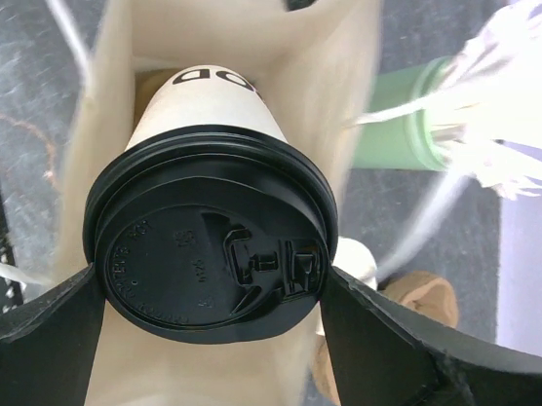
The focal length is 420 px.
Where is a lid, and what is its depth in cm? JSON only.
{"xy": [211, 250], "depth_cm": 13.3}
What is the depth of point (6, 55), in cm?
37.2
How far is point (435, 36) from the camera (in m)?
0.56
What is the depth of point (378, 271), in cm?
58.5
